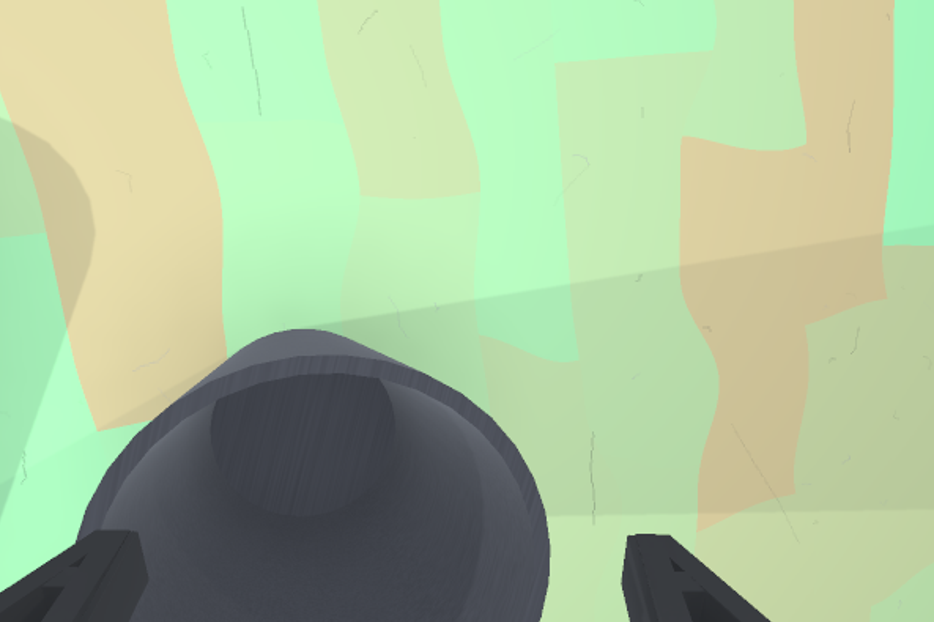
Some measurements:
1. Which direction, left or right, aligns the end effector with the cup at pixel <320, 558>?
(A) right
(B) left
B
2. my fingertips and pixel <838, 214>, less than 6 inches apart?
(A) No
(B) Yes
A
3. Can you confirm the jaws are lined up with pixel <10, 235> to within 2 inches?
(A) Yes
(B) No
B
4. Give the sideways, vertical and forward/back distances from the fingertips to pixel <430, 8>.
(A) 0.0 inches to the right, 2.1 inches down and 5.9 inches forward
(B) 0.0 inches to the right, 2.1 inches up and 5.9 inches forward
B
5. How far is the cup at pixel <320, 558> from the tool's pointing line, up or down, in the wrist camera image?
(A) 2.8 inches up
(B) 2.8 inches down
B
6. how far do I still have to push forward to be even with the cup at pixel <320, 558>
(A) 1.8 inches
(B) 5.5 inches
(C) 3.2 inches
C
